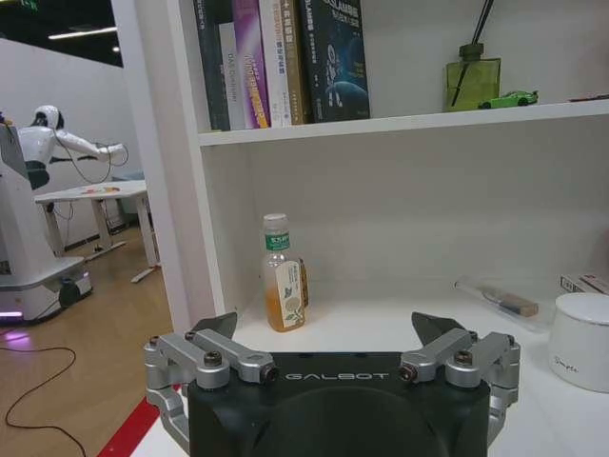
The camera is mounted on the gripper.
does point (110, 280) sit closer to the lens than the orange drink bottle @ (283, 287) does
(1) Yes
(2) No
(2)
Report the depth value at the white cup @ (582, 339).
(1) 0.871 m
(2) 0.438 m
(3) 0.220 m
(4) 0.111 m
(2)
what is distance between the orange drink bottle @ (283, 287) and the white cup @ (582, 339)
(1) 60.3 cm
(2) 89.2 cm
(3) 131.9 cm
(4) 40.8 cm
(4)
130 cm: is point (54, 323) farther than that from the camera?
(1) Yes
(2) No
(1)
